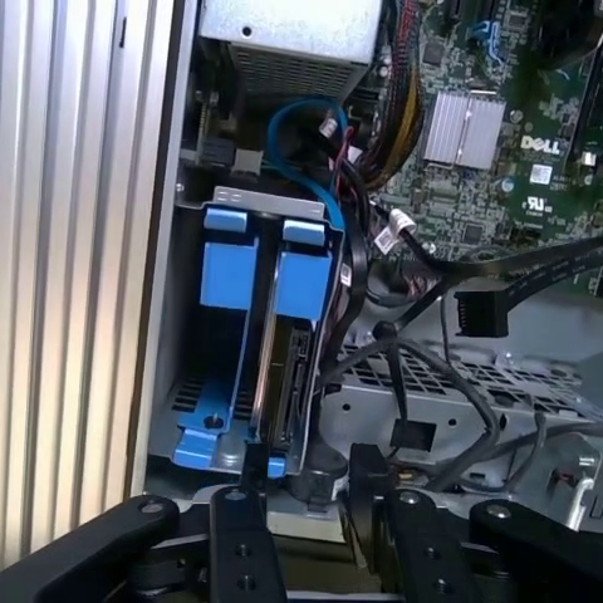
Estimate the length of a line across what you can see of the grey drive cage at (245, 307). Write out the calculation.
Physical size ≈ 12.3 cm
Edge pixels: (220, 471), (264, 193)
Apparent size = sqrt((264 - 220)^2 + (471 - 193)^2) = 281 px
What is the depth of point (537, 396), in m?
0.306
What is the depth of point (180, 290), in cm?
25.0
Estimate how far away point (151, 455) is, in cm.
22.2
